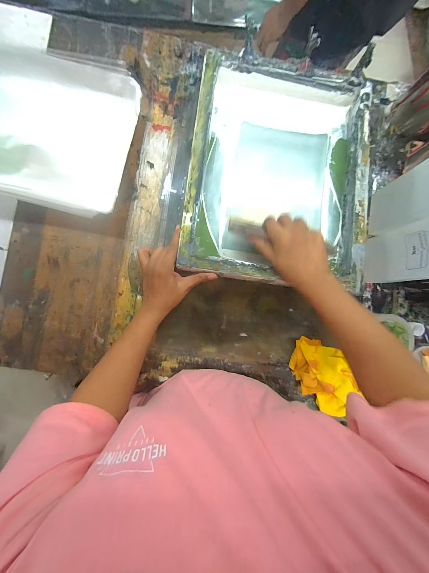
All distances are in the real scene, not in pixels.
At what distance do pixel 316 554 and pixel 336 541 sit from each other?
0.056 feet

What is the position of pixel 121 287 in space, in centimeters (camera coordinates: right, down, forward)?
(-19.0, 0.1, 44.3)

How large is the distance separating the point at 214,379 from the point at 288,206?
37.8cm

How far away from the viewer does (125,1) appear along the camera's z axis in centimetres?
83.2

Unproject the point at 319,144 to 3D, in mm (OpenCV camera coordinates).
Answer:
(226, -306, 469)

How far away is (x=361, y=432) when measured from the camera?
24.8 centimetres

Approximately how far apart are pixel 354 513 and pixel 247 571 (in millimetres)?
92

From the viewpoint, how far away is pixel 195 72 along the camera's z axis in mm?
478

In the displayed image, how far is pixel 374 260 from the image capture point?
17.37 inches

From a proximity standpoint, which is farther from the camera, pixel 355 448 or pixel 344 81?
pixel 344 81

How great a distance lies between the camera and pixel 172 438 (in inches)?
9.33

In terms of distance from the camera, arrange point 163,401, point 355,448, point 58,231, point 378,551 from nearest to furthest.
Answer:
point 378,551
point 355,448
point 163,401
point 58,231

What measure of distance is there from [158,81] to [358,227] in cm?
52.3

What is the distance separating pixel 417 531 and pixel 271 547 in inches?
4.20

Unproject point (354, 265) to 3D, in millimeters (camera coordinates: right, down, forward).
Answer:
(267, -41, 415)

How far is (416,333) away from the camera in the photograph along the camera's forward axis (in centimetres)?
47.1

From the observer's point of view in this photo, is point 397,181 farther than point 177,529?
Yes

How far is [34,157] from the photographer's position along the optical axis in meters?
0.406

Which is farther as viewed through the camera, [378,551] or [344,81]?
[344,81]

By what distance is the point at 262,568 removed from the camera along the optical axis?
148 mm

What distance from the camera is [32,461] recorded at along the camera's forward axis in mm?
253

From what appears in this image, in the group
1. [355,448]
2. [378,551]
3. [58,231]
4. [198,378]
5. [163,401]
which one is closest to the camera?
[378,551]

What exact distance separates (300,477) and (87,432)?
27.5cm
